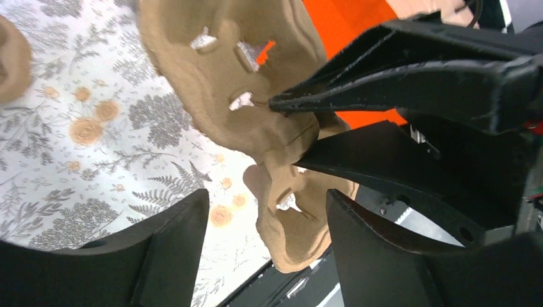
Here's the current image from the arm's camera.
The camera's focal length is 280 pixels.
Tell me the distance from the viewpoint to the spot at [195, 113]. (in inches)
Answer:
5.4 in
Quick one: depth of the spot at [122, 30] (inches)?
Answer:
16.8 in
Depth reading at the spot at [41, 148] (inches)?
Answer:
14.7 in
Let me know the depth of the spot at [332, 101]. (in inches)
Answer:
5.4 in
What's the length of the vector from the spot at [305, 133] to the spot at [180, 60] (inches)?
Answer:
3.3 in
Judging from the image, how far is the spot at [195, 113] from the spot at [216, 14] (inches)?
Answer:
2.2 in
distance camera the spot at [180, 60]
(in inches)
Answer:
5.1 in
Of the two, the spot at [216, 14] and the spot at [305, 133], which is closest to the camera?
Answer:
the spot at [216, 14]
